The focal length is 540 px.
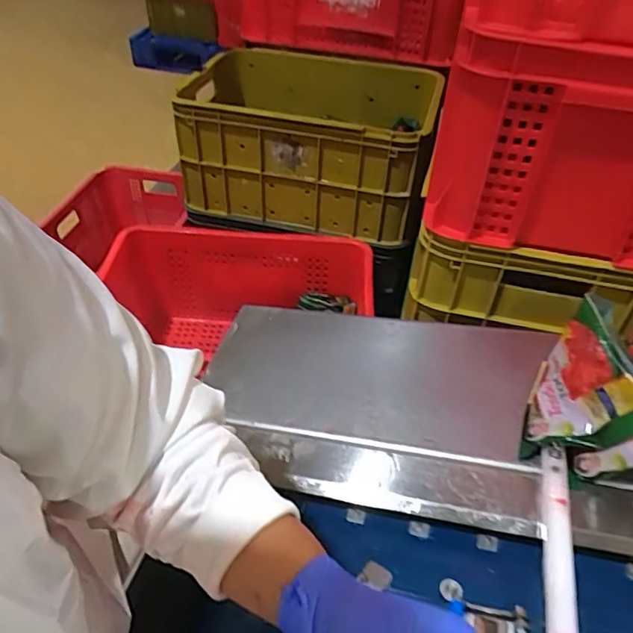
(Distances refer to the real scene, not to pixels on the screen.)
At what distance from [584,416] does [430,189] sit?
0.39 metres

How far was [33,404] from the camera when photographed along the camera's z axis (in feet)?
0.91

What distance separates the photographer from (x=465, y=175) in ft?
2.27

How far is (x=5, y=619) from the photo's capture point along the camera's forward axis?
0.773 ft

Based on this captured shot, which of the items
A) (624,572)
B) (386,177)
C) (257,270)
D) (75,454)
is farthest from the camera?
(257,270)

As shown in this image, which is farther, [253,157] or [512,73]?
[253,157]

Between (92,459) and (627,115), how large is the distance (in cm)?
62.6

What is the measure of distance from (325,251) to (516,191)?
0.52 meters

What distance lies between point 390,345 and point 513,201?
0.24m

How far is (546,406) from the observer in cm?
53.6

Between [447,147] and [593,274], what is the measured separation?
251 millimetres

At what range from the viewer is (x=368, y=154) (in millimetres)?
1001

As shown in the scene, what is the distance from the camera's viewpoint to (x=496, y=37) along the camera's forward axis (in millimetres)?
553

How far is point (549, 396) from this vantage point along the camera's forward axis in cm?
53.8

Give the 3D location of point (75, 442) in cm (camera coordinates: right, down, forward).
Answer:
(-13.6, 7.1, 30.3)

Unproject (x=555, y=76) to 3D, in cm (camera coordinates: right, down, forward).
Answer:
(25.5, -25.5, 57.3)

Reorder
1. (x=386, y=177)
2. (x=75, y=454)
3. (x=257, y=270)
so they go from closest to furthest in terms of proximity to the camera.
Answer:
(x=75, y=454)
(x=386, y=177)
(x=257, y=270)

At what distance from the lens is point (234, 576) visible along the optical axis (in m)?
0.31

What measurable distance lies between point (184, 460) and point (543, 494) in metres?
0.33

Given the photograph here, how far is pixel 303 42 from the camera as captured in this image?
4.172ft

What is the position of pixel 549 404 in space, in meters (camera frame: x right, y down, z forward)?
(0.233, 0.087, 0.537)

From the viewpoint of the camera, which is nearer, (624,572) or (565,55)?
(624,572)
